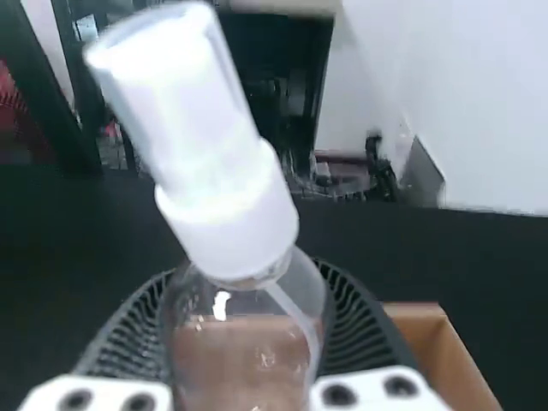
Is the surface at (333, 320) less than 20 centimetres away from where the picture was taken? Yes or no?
yes

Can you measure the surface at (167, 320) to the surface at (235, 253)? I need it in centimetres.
Roughly 3.1 centimetres in a straight line.

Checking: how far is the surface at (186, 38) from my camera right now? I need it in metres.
0.062 metres, roughly.

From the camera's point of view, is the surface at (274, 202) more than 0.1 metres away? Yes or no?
no

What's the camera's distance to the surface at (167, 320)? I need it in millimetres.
Roughly 99 millimetres.

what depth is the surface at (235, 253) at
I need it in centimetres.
Depth: 8.3 centimetres.

